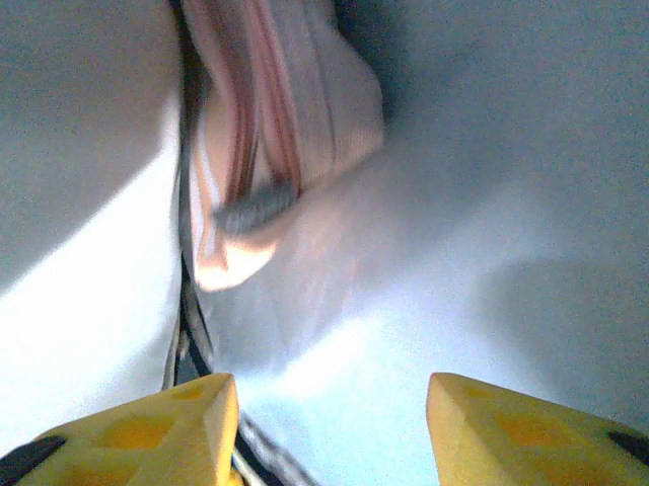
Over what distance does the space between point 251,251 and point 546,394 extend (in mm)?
79

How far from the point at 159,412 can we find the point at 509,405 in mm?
64

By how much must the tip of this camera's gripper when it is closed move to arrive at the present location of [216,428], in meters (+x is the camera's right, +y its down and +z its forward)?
(-0.023, 0.001, -0.015)

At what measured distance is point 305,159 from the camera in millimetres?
100

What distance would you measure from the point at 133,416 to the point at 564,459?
0.071m

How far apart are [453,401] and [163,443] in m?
0.052

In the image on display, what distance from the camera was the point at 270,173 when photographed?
0.337 ft

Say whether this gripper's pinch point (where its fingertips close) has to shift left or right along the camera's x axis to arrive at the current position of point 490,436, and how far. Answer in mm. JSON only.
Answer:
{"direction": "right", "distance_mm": 25}

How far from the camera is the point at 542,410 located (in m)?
0.071

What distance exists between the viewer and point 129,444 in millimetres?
72

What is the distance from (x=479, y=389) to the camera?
0.261 feet

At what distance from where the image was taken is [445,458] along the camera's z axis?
8.1 centimetres

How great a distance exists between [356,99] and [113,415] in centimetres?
8.6

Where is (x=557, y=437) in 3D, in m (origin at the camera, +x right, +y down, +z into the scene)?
(0.038, 0.032, 0.065)

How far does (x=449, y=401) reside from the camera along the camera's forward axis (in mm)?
78

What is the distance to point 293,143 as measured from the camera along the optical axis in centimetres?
9.7

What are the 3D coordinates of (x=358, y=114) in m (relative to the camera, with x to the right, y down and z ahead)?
(0.008, -0.033, 0.100)

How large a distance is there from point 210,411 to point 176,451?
14mm

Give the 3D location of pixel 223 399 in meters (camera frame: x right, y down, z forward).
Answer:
(-0.021, 0.032, 0.082)

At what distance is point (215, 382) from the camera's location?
84 mm
